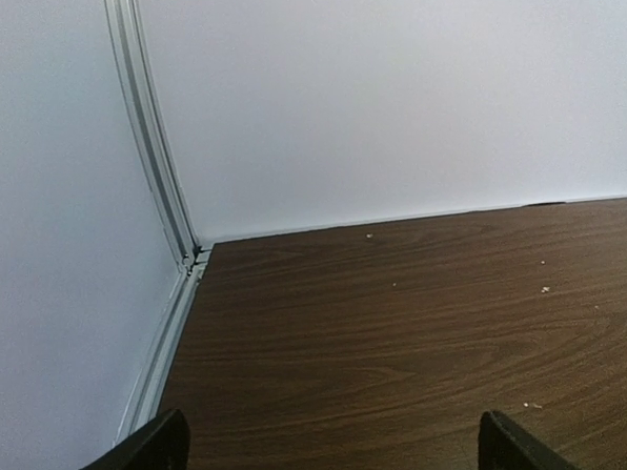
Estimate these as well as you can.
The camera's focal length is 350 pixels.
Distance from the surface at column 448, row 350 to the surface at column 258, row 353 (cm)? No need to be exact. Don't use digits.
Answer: Sixteen centimetres.
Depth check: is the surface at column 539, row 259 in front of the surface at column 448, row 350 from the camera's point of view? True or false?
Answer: False.
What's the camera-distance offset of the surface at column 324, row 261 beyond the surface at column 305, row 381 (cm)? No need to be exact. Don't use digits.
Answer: Fourteen centimetres.
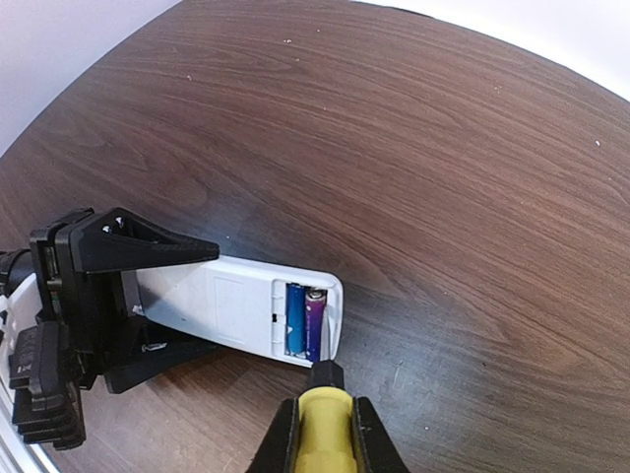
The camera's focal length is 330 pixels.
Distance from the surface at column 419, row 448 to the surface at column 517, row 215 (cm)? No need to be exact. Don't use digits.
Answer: Twenty centimetres.
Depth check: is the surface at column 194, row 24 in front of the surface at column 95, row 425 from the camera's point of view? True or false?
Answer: False.
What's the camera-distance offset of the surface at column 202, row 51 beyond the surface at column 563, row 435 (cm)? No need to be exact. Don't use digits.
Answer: Twenty-five centimetres.
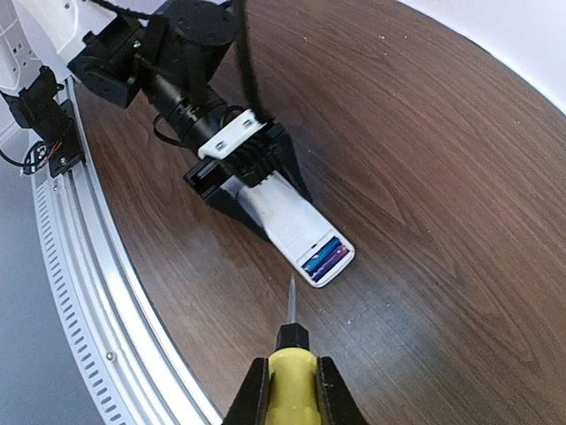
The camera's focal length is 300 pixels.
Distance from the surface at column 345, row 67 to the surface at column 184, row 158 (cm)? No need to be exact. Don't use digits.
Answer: Twenty-eight centimetres.
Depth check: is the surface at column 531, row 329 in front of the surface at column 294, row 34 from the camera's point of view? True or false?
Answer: True.
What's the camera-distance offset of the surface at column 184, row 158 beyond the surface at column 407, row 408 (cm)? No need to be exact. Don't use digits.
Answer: Fifteen centimetres.
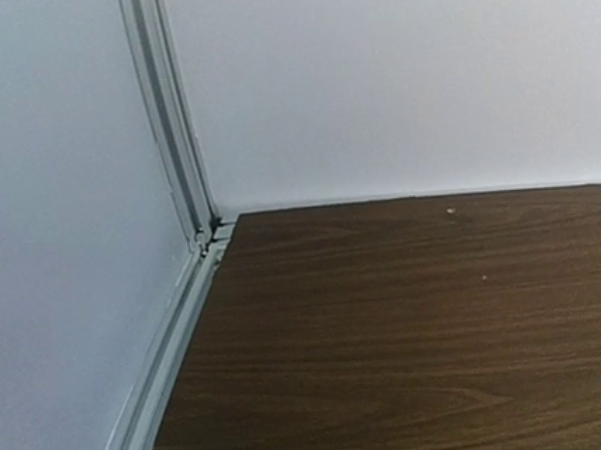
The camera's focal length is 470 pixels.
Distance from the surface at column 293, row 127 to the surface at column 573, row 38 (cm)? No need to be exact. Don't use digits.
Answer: Twenty-eight centimetres.
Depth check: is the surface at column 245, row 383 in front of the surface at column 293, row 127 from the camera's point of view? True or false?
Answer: True.
